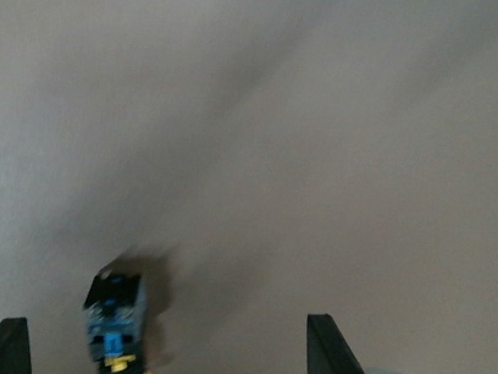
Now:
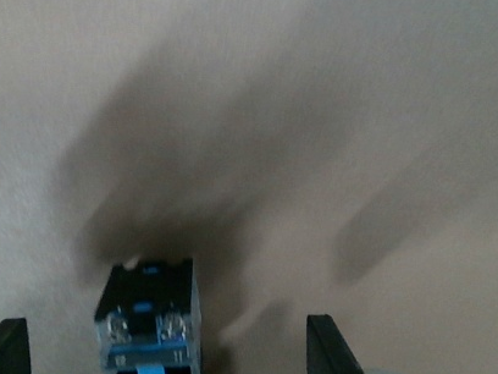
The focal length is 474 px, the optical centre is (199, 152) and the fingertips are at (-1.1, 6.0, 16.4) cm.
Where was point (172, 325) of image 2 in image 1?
[125, 312]
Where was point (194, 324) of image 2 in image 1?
[138, 312]
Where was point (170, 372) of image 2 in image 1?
[123, 337]
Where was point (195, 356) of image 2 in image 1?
[137, 329]
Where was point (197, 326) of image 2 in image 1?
[139, 313]
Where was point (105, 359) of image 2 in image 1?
[88, 329]
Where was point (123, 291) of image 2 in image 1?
[100, 292]
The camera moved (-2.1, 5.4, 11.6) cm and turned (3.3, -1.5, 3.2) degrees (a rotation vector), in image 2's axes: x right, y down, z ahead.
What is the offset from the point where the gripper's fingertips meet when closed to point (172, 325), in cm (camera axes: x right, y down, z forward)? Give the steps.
Match in image 1: (125, 312)
Lens distortion: small
Corrected for the turn = (125, 312) rotated by (-3.3, 1.5, -3.2) degrees = (146, 346)
Shift in x = 146 - 172 = -26 px
Pixels from centre = 146 - 199 = -53 px
Depth = (focal length · move right - pixels from centre · move ahead) / shift = (474 · (-2.1) - (-53) · 11.6) / (-26) = (-995.4 - (-614.8)) / (-26) = -380.6 / (-26) = 14.6 cm
Right of the camera = (x - centre x) · depth / focal length = (172 - 199) · 14.6 / 474 = -0.8 cm
Down from the camera = (y - centre y) · depth / focal length = (325 - 152) · 14.6 / 474 = 5.3 cm
Offset = (right, down, depth) - fingertips = (-0.8, 5.3, 14.6) - (-1.1, 6.0, 16.4) = (0.3, -0.7, -1.8) cm
Between the fingers? yes
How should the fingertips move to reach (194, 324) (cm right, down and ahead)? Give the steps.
Match in image 1: (138, 312)
Lens distortion: small
Corrected for the turn = (138, 312) rotated by (-3.3, 1.5, -3.2) degrees = (159, 345)
Shift in x = 159 - 194 = -35 px
Pixels from centre = 159 - 199 = -40 px
Depth = (focal length · move right - pixels from centre · move ahead) / shift = (474 · (-2.1) - (-40) · 11.6) / (-35) = (-995.4 - (-464)) / (-35) = -531.4 / (-35) = 15.2 cm
Right of the camera = (x - centre x) · depth / focal length = (194 - 199) · 15.2 / 474 = -0.2 cm
Down from the camera = (y - centre y) · depth / focal length = (324 - 152) · 15.2 / 474 = 5.5 cm
Offset = (right, down, depth) - fingertips = (-0.2, 5.5, 15.2) - (-1.1, 6.0, 16.4) = (0.9, -0.5, -1.2) cm
Between the fingers? yes
